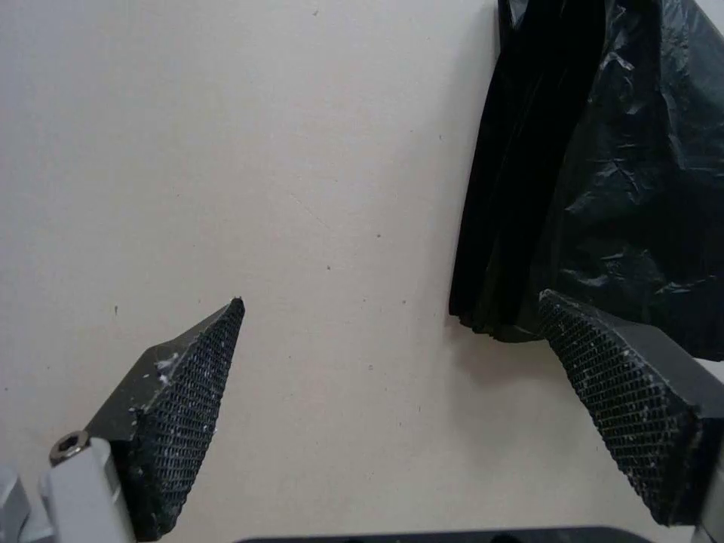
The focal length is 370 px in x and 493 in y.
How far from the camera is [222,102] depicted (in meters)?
0.450

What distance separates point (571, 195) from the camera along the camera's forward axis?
0.390 metres

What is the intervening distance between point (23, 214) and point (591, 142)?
0.654 meters

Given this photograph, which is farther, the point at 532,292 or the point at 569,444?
the point at 569,444

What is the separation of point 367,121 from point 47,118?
15.09 inches

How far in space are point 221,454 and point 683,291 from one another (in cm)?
57.4

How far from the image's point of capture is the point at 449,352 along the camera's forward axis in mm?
515

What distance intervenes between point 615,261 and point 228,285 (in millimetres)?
455

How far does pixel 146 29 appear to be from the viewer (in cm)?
43.2

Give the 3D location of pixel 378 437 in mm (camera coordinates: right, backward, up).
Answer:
(24, -519, -169)

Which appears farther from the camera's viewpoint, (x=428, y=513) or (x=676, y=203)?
(x=428, y=513)

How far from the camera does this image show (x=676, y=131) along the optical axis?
14.89 inches

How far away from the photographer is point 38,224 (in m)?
0.444

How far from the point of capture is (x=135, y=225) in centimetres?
45.6

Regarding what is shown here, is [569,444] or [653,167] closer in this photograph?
[653,167]

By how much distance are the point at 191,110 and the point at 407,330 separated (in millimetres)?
347

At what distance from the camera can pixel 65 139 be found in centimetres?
43.7

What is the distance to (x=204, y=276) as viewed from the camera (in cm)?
47.1

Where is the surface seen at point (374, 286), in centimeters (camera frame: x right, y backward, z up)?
(1.8, -49.4, -0.9)

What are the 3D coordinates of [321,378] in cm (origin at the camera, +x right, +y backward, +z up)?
(-5.4, -50.2, -10.4)

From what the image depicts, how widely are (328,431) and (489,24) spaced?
45.5 centimetres
